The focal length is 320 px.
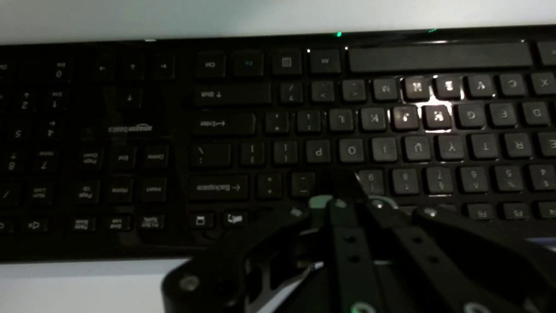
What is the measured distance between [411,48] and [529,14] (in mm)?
95

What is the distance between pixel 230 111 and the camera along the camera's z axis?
193 mm

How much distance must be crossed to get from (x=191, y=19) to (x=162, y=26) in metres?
0.02

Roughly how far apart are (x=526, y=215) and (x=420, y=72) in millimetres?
98

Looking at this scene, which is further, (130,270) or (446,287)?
(130,270)

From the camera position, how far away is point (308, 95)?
7.64 inches

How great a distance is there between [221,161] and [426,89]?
129 millimetres

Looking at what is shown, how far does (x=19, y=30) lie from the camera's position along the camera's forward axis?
0.23m

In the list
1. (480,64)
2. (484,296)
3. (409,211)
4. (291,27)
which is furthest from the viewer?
(291,27)

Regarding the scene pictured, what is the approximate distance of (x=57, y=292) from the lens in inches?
7.41

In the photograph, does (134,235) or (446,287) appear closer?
(446,287)

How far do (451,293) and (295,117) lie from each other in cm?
13.3

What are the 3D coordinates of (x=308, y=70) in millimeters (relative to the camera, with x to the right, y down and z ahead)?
(18, -54, 198)

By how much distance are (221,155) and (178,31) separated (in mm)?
101

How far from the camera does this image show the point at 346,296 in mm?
73

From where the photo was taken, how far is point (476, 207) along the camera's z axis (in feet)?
0.56

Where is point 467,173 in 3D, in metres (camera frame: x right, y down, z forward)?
(0.104, 0.009, 0.177)

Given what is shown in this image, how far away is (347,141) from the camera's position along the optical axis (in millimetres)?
183

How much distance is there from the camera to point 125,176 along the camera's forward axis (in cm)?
18.2

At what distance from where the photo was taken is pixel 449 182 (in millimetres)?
176

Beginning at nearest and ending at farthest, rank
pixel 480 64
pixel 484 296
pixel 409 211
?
pixel 484 296 < pixel 409 211 < pixel 480 64

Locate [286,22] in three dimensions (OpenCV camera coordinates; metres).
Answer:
(0.004, -0.094, 0.221)
